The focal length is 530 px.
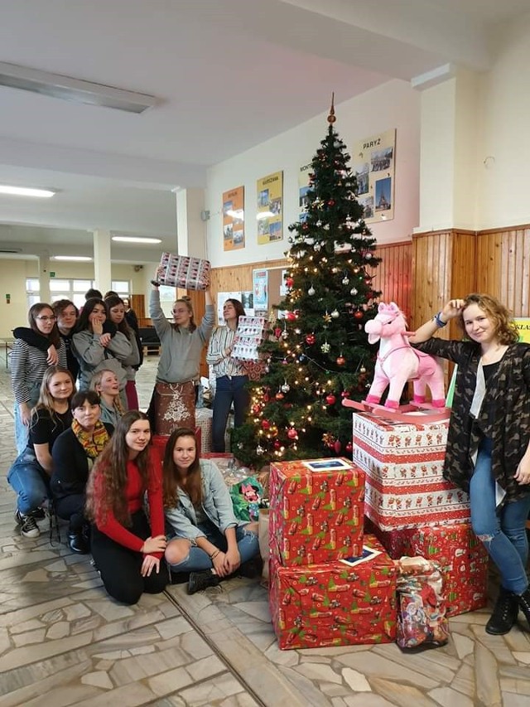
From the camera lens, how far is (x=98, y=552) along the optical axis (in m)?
2.63

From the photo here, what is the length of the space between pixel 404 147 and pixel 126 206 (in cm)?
631

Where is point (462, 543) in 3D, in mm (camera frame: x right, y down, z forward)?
(905, 869, 2424)

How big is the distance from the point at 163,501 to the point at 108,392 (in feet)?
3.51

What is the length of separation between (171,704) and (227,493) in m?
1.13

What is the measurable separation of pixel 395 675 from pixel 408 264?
9.70 feet

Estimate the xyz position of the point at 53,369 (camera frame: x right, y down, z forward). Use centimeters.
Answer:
(-132, 10, 330)

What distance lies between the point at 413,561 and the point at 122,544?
1.40 metres

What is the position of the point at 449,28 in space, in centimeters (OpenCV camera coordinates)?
(116, -204, 333)

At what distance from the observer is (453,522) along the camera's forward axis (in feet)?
8.18

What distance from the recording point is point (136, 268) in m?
19.9

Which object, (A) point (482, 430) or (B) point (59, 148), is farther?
(B) point (59, 148)

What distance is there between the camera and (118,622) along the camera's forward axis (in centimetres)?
238

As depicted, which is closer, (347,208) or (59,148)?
(347,208)

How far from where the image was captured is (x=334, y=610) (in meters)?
2.19

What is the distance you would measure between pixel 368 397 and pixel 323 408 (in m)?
0.62

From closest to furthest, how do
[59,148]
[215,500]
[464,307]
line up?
[464,307] → [215,500] → [59,148]

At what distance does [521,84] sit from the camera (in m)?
3.37

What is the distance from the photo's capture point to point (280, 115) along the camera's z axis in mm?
5078

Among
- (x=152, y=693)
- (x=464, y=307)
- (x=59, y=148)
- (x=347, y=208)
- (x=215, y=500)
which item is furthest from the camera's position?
(x=59, y=148)

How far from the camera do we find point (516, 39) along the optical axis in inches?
133

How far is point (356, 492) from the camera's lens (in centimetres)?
227

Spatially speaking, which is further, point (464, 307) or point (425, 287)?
point (425, 287)
